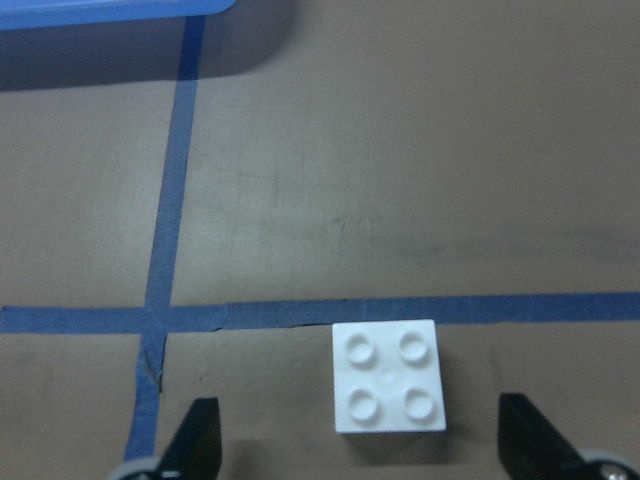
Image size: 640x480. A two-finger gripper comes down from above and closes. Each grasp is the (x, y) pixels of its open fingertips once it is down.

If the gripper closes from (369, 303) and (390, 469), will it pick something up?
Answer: Yes

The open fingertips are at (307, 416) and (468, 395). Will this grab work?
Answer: Yes

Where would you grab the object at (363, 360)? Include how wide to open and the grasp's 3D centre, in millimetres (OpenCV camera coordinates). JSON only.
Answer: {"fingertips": [[301, 380], [470, 376]], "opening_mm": 54, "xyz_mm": [20, 45, 151]}

